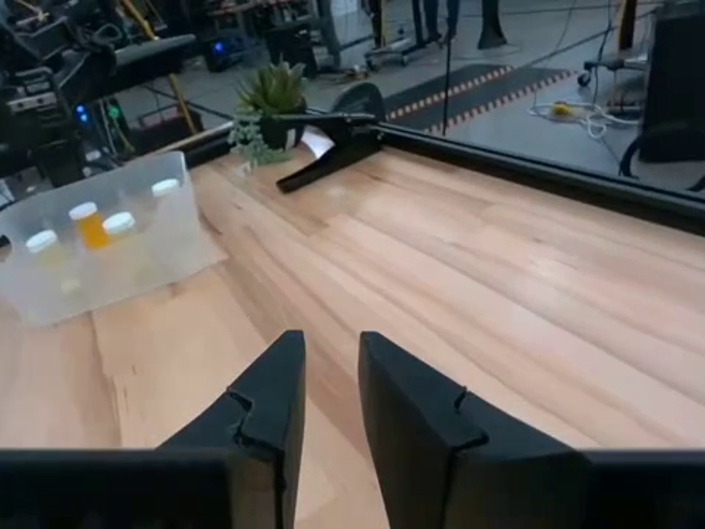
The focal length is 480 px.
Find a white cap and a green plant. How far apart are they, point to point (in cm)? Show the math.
White cap: at (38, 243), depth ≈ 41.9 cm
Green plant: at (270, 90), depth ≈ 63.0 cm
Gap across the image ≈ 29.0 cm
Depth gap = 63.0 − 41.9 = 21.1 cm
Total distance = √(gap across the image² + depth gap²) = √(29.0² + 21.1²) = 35.9 cm
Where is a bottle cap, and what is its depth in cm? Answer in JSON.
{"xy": [121, 222], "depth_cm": 41.5}
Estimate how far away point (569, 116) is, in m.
2.683
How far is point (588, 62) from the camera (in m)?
3.243
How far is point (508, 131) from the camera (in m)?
2.715
